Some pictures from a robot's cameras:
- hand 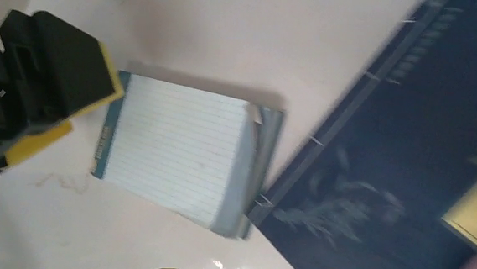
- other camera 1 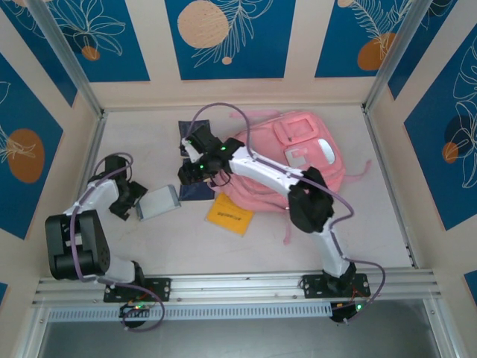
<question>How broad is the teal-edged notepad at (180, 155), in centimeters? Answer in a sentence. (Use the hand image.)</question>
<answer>The teal-edged notepad at (180, 155) is approximately 8.9 centimetres in width.</answer>
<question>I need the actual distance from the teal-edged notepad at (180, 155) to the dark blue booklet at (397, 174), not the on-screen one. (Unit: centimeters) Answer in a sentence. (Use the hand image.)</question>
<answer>A straight line from the teal-edged notepad at (180, 155) to the dark blue booklet at (397, 174) would be 14.5 centimetres long.</answer>
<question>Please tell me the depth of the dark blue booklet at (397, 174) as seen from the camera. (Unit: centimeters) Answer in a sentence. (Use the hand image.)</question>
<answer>Seen from the camera, the dark blue booklet at (397, 174) lies at a depth of 18.0 centimetres.</answer>
